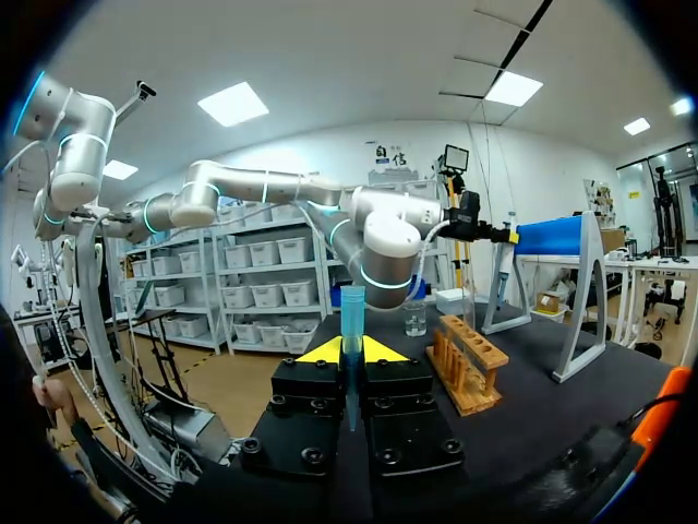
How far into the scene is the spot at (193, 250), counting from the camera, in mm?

Approximately 2608 millimetres.

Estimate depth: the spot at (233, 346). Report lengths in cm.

Close to 216.2 centimetres.

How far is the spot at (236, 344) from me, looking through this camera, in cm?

The camera is 216.9 centimetres from the spot at (236, 344).

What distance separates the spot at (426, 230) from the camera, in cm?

Estimated at 44.7 centimetres.

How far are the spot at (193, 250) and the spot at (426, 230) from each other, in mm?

About 3191 millimetres apart.

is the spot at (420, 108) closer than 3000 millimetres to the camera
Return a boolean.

True

